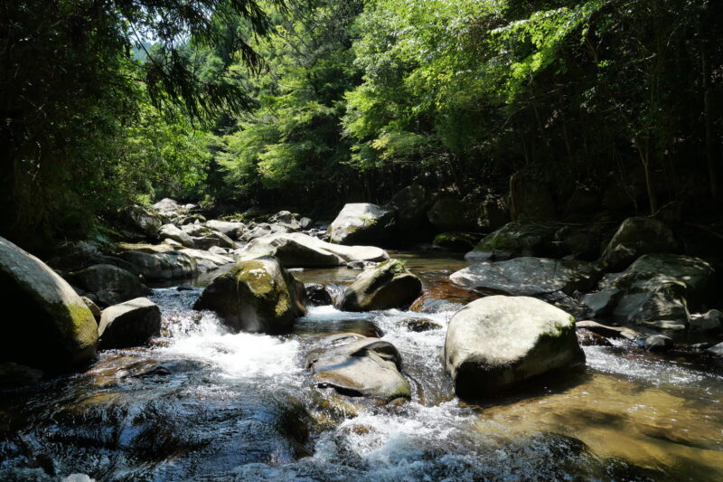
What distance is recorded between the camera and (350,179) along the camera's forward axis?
24.6m

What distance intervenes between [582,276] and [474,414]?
17.1ft

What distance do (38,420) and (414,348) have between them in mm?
3932

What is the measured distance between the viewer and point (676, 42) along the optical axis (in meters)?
7.26

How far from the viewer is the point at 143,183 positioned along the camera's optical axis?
10.9 m

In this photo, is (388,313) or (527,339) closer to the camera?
(527,339)

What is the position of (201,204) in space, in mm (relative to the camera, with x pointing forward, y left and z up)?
(33344, 13157, 2982)

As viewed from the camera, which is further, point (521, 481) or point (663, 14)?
point (663, 14)

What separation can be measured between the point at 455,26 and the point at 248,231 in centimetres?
1461

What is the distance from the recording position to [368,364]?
14.1 feet

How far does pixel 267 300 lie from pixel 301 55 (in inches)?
132

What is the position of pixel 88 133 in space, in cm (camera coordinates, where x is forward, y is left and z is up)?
(601, 406, 160)

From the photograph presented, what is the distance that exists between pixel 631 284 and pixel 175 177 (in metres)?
10.6

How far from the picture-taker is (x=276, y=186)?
87.7 feet

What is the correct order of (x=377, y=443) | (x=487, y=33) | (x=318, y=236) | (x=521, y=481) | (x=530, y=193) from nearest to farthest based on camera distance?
(x=521, y=481), (x=377, y=443), (x=487, y=33), (x=530, y=193), (x=318, y=236)

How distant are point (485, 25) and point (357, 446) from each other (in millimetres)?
9883

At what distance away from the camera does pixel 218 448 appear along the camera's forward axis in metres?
2.79

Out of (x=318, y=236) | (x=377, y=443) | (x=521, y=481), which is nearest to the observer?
(x=521, y=481)

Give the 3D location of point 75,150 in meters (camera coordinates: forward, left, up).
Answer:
(6.22, 4.40, 1.39)

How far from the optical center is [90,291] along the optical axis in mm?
6727

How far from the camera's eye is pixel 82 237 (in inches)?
336

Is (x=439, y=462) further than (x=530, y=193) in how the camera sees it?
No

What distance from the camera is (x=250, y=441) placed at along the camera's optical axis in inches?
114
